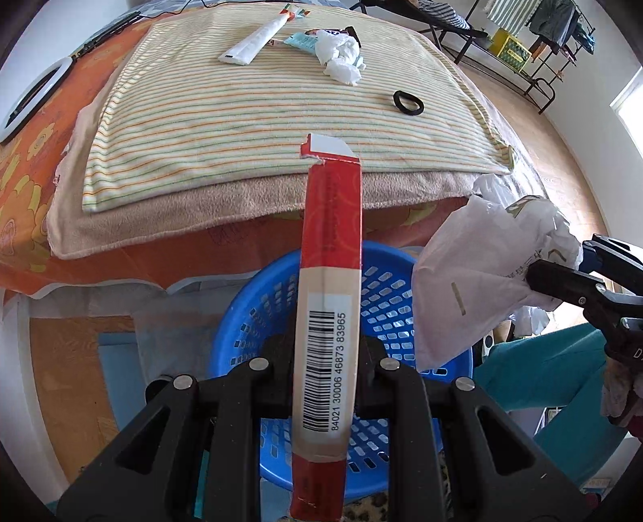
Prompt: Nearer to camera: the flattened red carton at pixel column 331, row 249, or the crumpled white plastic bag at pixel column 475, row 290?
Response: The flattened red carton.

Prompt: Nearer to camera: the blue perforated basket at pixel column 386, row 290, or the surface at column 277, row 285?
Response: The surface at column 277, row 285.

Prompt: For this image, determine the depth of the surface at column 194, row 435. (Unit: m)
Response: 0.050 metres.

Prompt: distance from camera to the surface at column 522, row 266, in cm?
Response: 10.2 centimetres.

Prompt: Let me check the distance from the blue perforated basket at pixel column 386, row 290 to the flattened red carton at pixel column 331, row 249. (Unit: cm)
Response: 23.8 centimetres.

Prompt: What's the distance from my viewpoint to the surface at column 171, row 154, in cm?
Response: 15.2 centimetres.

